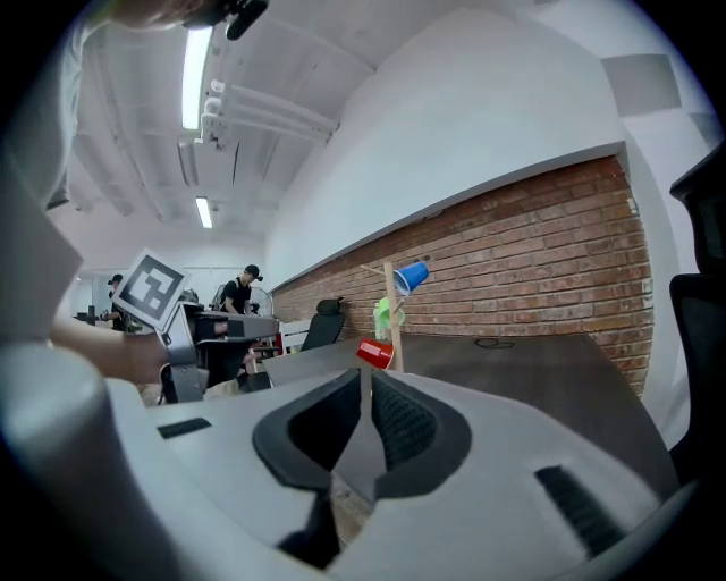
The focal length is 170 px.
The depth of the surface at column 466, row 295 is 78.2 centimetres.
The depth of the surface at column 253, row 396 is 6.5 centimetres.
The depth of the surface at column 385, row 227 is 102.8 centimetres.
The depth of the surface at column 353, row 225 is 126.0 centimetres.
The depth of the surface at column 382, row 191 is 101.4 centimetres.
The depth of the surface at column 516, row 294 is 60.1 centimetres.
